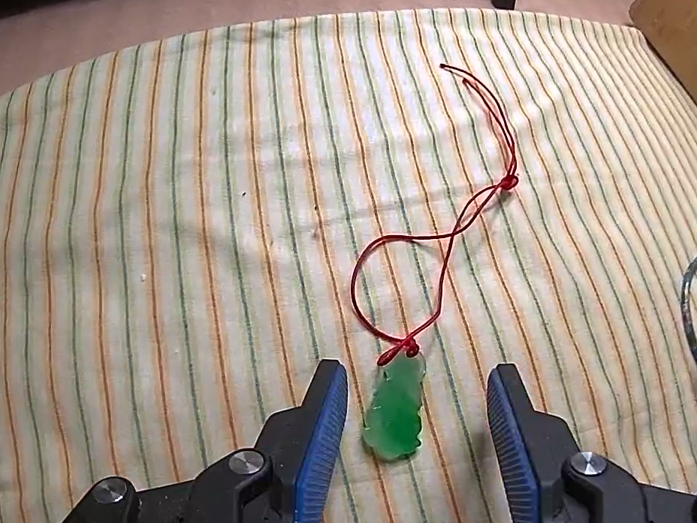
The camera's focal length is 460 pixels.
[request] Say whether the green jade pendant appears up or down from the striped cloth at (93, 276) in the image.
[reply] Down.
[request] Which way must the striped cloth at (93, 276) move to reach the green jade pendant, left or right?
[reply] Right.
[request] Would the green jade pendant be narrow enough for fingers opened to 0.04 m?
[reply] Yes.
